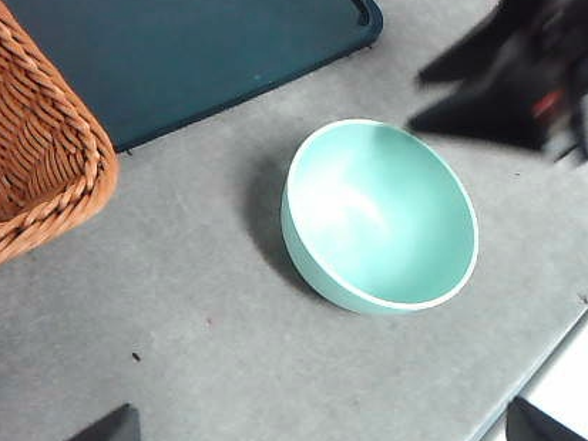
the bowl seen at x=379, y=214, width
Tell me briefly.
About 4.7 in, judging by the image.
